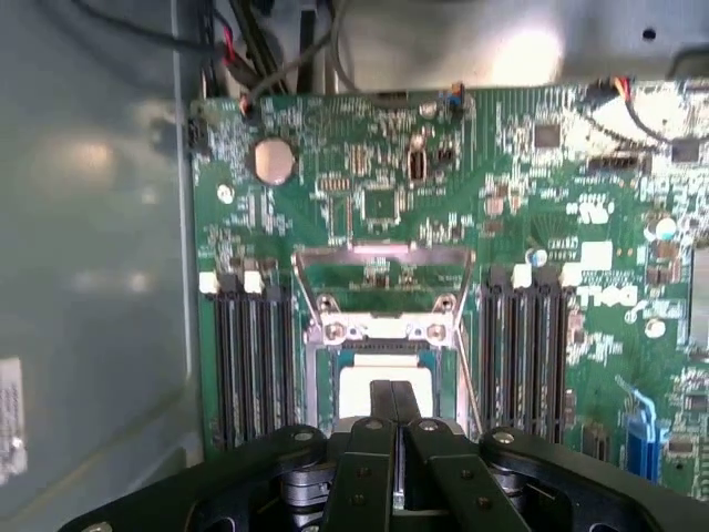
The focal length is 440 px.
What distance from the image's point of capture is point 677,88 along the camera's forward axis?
0.600 feet

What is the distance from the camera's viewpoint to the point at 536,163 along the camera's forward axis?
0.191 meters

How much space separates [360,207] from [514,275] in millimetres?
73

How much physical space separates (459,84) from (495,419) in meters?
0.147

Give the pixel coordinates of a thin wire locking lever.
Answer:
[470, 382]

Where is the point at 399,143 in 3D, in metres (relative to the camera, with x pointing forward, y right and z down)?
(0.195, 0.020, -0.057)

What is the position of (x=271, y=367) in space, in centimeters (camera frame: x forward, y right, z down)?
(20.7, -3.9, 4.6)

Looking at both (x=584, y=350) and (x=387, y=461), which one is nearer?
(x=387, y=461)

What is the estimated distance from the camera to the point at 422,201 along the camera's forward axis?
0.645ft

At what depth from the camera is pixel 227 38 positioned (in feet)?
0.690

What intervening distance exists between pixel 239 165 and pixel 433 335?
11.8cm

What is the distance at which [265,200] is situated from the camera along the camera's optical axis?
203mm

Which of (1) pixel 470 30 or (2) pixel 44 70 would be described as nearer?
(2) pixel 44 70

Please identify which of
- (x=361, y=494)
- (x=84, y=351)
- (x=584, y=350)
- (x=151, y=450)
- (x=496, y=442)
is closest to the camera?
(x=361, y=494)

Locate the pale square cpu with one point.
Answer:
(361,396)

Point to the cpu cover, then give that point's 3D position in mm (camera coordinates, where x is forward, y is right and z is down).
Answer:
[383, 269], at (201, 14, -1)

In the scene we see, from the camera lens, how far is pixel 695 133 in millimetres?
184

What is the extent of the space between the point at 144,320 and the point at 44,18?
0.103 m

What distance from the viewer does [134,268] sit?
6.49 inches

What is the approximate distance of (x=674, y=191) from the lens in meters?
0.186
